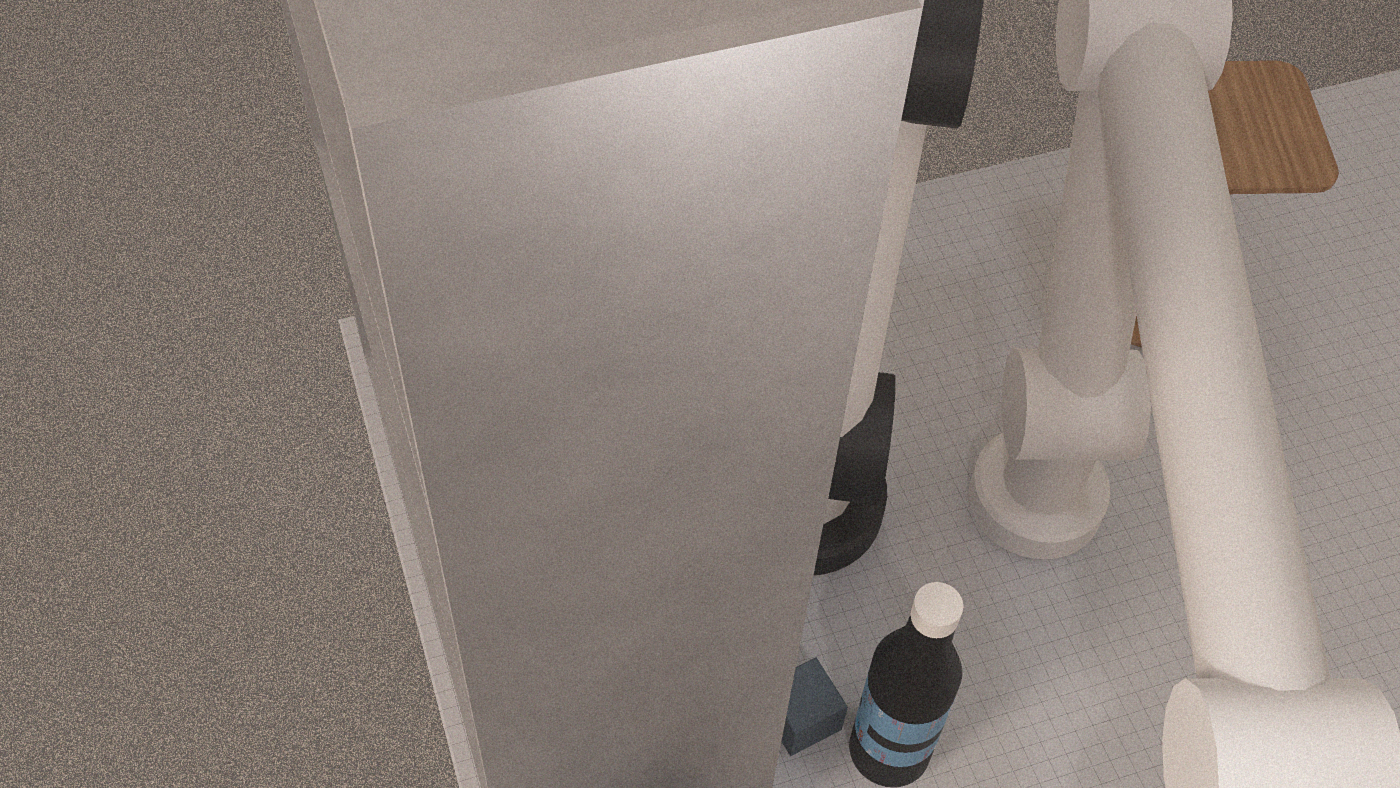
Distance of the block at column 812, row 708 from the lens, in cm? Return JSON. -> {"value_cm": 115.0}
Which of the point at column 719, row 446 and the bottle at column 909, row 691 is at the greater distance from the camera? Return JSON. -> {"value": "bottle at column 909, row 691"}
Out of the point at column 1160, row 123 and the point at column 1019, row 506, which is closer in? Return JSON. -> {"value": "point at column 1160, row 123"}
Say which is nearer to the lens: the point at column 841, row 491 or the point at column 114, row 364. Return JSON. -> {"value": "point at column 841, row 491"}
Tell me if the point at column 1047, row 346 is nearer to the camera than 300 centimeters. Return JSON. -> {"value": true}
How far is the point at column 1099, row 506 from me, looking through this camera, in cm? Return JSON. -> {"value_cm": 126.3}
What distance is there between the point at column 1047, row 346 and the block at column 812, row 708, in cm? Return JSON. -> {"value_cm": 30.7}
